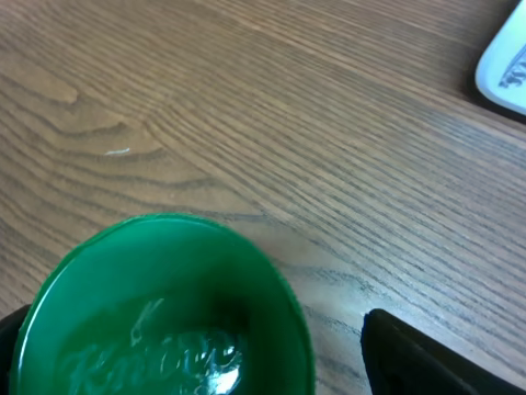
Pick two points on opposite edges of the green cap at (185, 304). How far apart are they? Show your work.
Actual size ≈ 5.8 cm
Edges: (33, 304), (297, 304)
Size in pixels = 297 - 33 = 264 px
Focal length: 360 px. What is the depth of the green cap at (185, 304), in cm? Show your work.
Distance = focal length · actual size / size in pixels = 360 · 5.8 / 264 = 7.9 cm
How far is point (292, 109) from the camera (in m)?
0.186
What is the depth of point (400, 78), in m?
0.182
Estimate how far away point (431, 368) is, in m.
0.067
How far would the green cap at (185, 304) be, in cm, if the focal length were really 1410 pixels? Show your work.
Distance = focal length · actual size / size in pixels = 1410 · 5.8 / 264 = 31.0 cm
